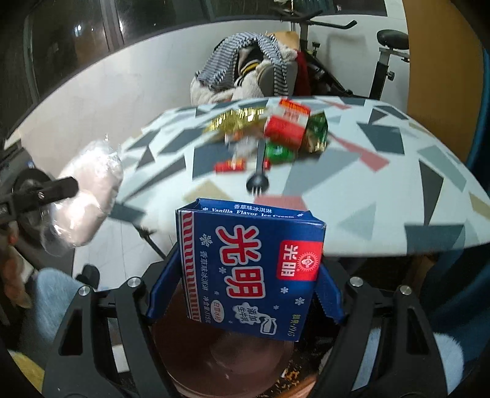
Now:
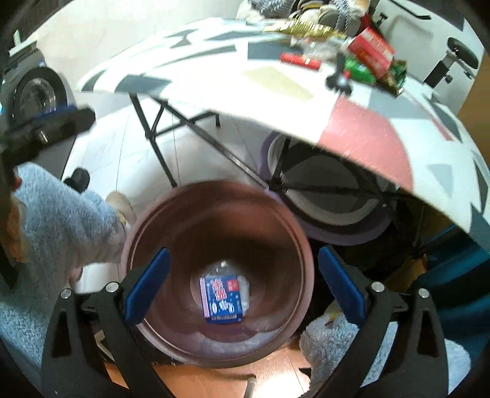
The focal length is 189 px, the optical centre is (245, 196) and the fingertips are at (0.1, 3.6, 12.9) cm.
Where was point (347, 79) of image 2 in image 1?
[265, 170]
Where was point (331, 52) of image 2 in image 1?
[254, 143]
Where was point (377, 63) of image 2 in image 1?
[291, 136]
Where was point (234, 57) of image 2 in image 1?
[183, 178]
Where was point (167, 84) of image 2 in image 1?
[144, 216]
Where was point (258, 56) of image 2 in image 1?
[200, 169]
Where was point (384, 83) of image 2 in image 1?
[306, 149]
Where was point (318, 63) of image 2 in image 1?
[243, 164]
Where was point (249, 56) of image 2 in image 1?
[193, 173]
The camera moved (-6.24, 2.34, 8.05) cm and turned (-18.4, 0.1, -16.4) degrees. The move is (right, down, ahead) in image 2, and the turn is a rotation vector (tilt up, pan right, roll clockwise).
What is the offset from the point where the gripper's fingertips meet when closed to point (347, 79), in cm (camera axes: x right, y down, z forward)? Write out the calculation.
In image 1: (265, 170)
Lens distortion: too large to triangulate
Depth by eye ≈ 16.0 cm
Right of the camera ≈ 11.6 cm
Down from the camera ≈ -13.3 cm
From the fingertips = (right, down, depth) - fingertips = (11.6, -13.3, 16.0) - (0.1, 3.6, 12.9) = (11.5, -16.9, 3.1) cm
Is that point where the fingertips would close? no
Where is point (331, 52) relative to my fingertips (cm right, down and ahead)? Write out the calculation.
In image 1: (254, 143)
Lens distortion: too large to triangulate
Depth by eye ≈ 17.3 cm
Right of the camera ≈ 11.3 cm
Down from the camera ≈ -18.9 cm
From the fingertips = (right, down, depth) - fingertips = (11.3, -18.9, 17.3) - (0.1, 3.6, 12.9) = (11.2, -22.5, 4.4) cm
Is that point where the fingertips would close? no
